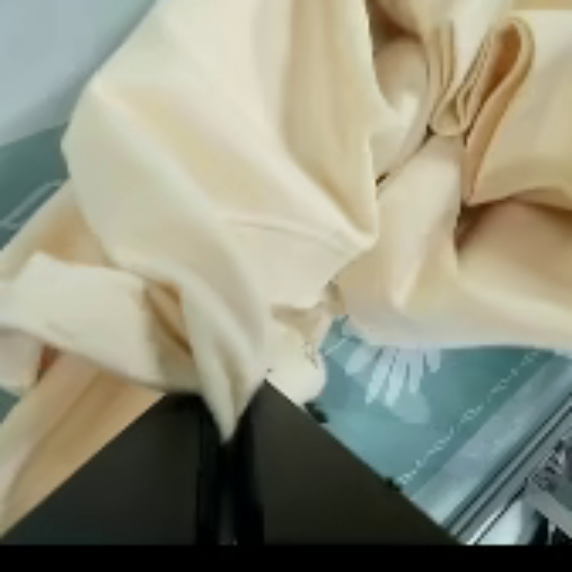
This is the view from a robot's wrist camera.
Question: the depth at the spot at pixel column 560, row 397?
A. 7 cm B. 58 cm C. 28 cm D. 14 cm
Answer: B

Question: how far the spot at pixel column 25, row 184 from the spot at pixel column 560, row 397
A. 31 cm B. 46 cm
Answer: B

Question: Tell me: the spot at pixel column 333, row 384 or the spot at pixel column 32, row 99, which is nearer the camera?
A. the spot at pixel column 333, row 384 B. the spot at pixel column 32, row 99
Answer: B

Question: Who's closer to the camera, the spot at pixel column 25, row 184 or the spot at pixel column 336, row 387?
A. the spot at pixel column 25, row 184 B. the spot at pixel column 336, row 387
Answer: A

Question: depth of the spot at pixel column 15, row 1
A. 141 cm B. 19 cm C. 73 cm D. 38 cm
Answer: B

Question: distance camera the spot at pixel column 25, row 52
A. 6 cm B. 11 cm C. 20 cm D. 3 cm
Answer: C

